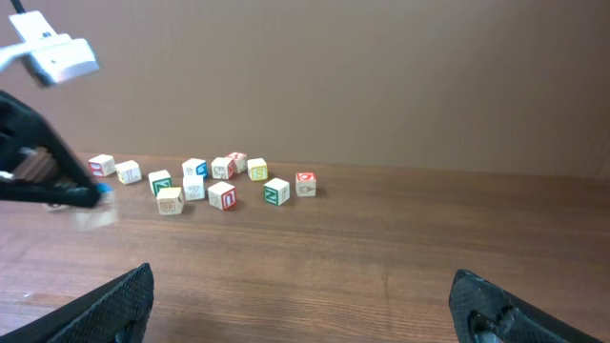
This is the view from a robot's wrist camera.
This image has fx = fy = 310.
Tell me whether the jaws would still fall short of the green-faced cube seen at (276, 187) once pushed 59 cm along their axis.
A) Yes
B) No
B
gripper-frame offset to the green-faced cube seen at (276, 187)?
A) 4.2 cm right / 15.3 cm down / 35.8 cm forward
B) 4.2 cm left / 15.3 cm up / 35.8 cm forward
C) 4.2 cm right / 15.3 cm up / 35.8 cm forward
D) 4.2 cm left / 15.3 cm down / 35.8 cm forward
D
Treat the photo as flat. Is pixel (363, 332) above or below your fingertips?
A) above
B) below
B
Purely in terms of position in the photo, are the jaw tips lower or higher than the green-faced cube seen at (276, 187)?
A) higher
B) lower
B
